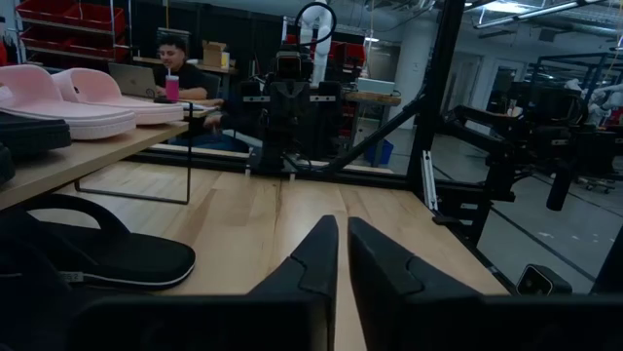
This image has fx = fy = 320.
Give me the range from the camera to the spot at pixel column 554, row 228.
That's 3227 millimetres.

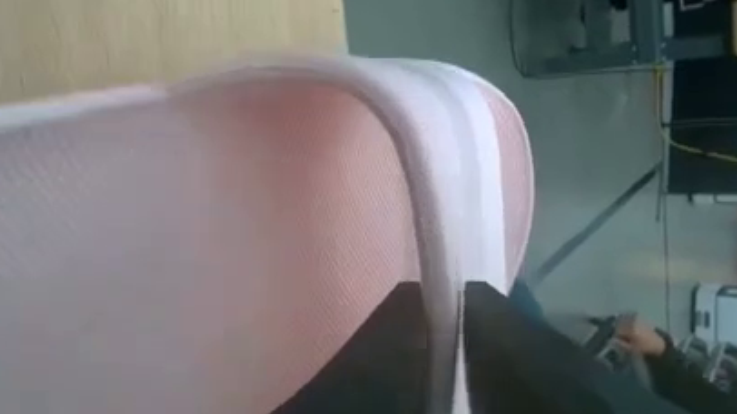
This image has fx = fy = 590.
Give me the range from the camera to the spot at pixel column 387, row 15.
That's 1777 millimetres.

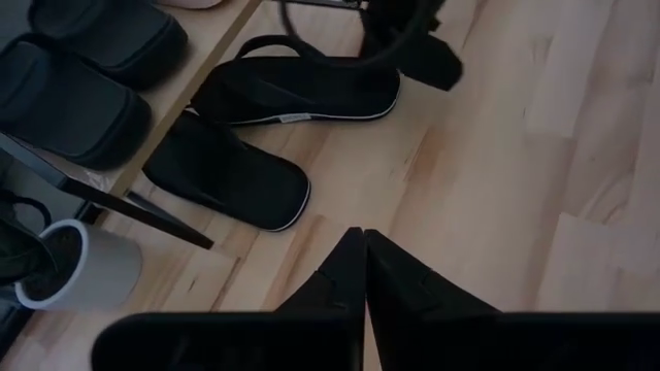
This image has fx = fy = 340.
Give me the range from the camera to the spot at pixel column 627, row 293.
That's 263 millimetres.

